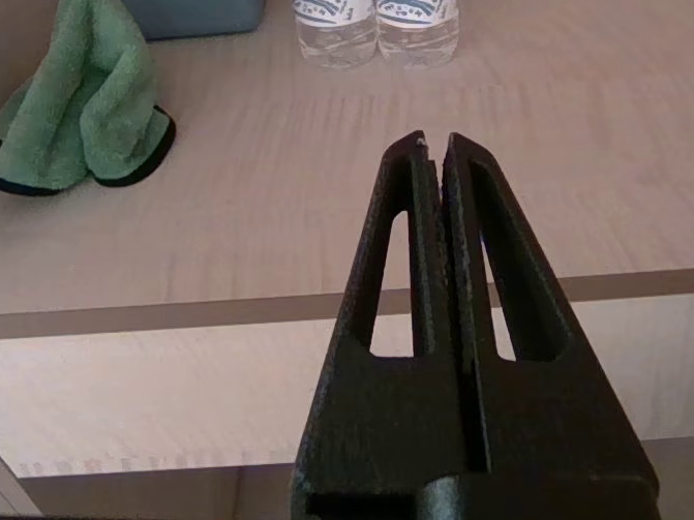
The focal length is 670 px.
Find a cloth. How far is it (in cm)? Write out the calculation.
Pixel: (81, 124)
Opposite edges: (47, 194), (139, 29)
Size in pixels = √((139 − 47)² + (194 − 29)²) = 189 px
True size ≈ 12.2 cm
Depth = focal length × true size ÷ size in pixels = 670 × 12.2 ÷ 189 = 43.2 cm
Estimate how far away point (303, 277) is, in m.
0.366
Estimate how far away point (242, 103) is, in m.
0.511
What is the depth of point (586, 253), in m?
0.367
